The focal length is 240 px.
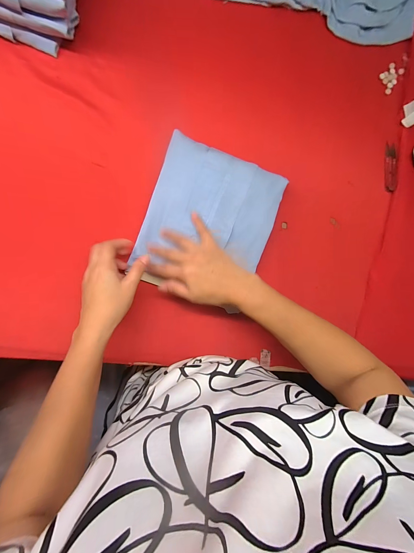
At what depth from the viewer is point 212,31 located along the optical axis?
439 mm

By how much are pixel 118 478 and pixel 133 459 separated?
0.048 ft

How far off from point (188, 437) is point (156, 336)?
0.700 ft

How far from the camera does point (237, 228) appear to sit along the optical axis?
1.268ft

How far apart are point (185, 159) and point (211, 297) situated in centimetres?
21.8

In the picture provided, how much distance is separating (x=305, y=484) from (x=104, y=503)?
14.1cm

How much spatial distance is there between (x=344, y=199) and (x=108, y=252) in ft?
1.458

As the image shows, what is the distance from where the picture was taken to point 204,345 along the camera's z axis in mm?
414

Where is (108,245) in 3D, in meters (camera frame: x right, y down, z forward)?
(-0.136, -0.042, 0.332)

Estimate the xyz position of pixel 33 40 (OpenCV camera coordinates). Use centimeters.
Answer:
(-27.3, -37.0, 37.8)

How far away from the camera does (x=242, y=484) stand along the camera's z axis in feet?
0.565

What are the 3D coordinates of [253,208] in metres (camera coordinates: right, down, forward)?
(0.075, -0.109, 0.389)

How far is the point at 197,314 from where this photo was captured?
16.35 inches

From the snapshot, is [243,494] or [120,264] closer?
[243,494]

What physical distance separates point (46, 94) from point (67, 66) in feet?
0.192

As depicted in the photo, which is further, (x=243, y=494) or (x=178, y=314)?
(x=178, y=314)

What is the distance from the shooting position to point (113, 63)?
41.0 cm

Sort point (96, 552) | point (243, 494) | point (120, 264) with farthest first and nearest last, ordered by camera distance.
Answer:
point (120, 264), point (243, 494), point (96, 552)

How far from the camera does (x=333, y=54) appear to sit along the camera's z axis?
1.579 feet

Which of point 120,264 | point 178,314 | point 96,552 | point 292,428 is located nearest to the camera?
point 96,552

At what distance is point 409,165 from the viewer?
0.487m

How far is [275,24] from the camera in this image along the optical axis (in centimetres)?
45.4

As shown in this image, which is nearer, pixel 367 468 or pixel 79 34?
pixel 367 468
